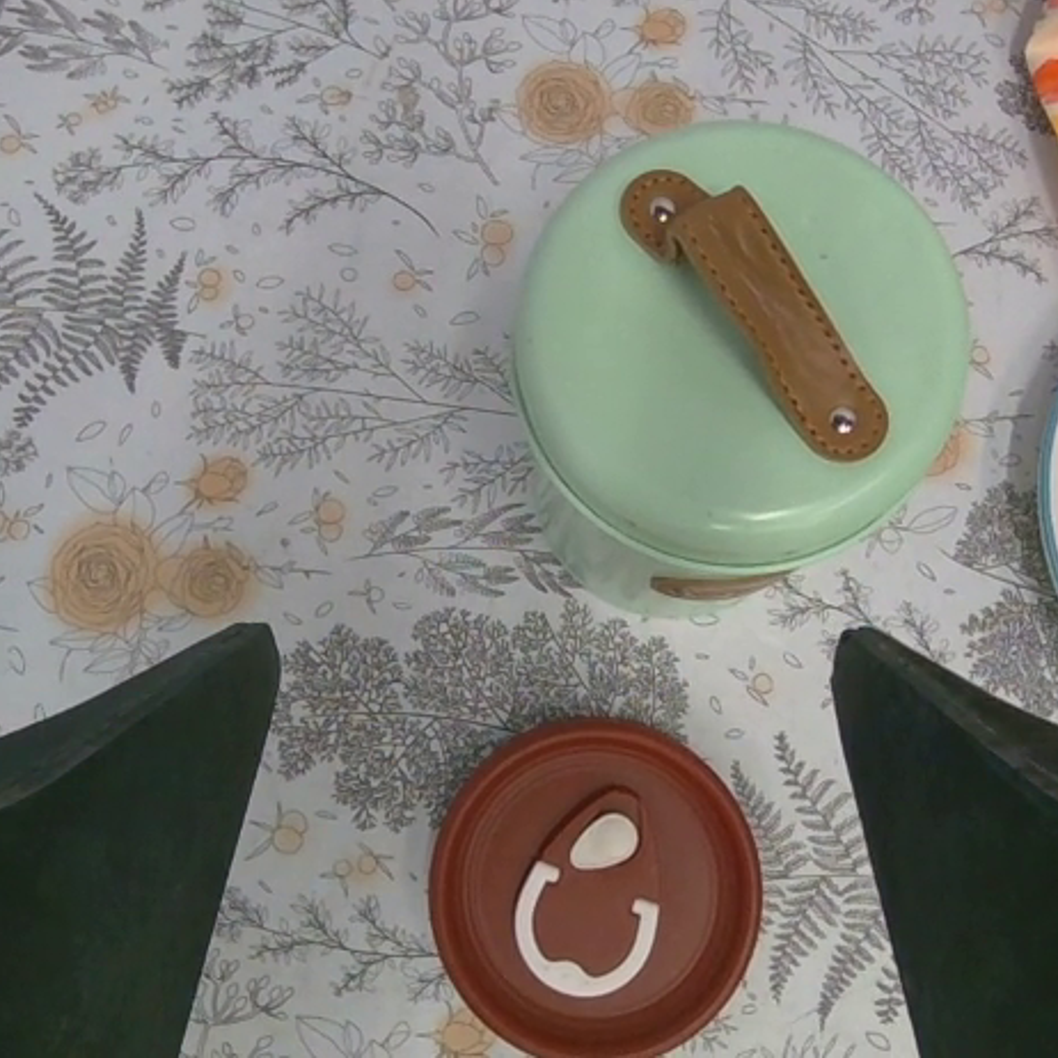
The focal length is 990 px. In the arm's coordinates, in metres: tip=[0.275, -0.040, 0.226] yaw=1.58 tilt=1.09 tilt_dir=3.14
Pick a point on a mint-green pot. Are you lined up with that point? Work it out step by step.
Mint-green pot: at (690, 498)
Spot straight below the gripper: (556, 697)
Offset right in the picture ≈ 0.029 m
Offset up in the picture ≈ 0.037 m
Picture right, in the arm's axes = (cos(yaw), sin(yaw)) = (cos(1.58), sin(1.58)) = (-0.009, 1.000)
Picture up, in the arm's axes = (-sin(yaw), cos(yaw)) = (-1.000, -0.009)
Move = offset right × picture right + offset up × picture up = 0.029 × (-0.009, 1.000) + 0.037 × (-1.000, -0.009) = (-0.037, 0.029) m
Target = tip + move = (0.275, -0.040) + (-0.037, 0.029) = (0.238, -0.011) m
Distance to move = √((-0.037)² + 0.029²) = 0.047 m
Lined up (within 0.02 m)? 0.047 ≥ 0.02, so no
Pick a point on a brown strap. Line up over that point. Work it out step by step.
Brown strap: at (697, 227)
Spot straight below the gripper: (556, 697)
Offset right in the picture ≈ 0.030 m
Offset up in the picture ≈ 0.091 m
Picture right, in the arm's axes = (cos(yaw), sin(yaw)) = (cos(1.58), sin(1.58)) = (-0.009, 1.000)
Picture up, in the arm's axes = (-sin(yaw), cos(yaw)) = (-1.000, -0.009)
Move = offset right × picture right + offset up × picture up = 0.030 × (-0.009, 1.000) + 0.091 × (-1.000, -0.009) = (-0.091, 0.029) m
Target = tip + move = (0.275, -0.040) + (-0.091, 0.029) = (0.184, -0.011) m
Distance to move = √((-0.091)² + 0.029²) = 0.096 m
Lined up before moving (within 0.02 m)? 0.096 ≥ 0.02, so no
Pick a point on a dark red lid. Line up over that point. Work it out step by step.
Dark red lid: at (596, 864)
Spot straight below the gripper: (556, 697)
Offset right in the picture ≈ 0.013 m
Offset up in the picture ≈ -0.057 m
Picture right, in the arm's axes = (cos(yaw), sin(yaw)) = (cos(1.58), sin(1.58)) = (-0.009, 1.000)
Picture up, in the arm's axes = (-sin(yaw), cos(yaw)) = (-1.000, -0.009)
Move = offset right × picture right + offset up × picture up = 0.013 × (-0.009, 1.000) + (-0.057) × (-1.000, -0.009) = (0.057, 0.014) m
Target = tip + move = (0.275, -0.040) + (0.057, 0.014) = (0.332, -0.026) m
Distance to move = √(0.057² + 0.014²) = 0.059 m
Lined up before moving (within 0.02 m)? 0.059 ≥ 0.02, so no
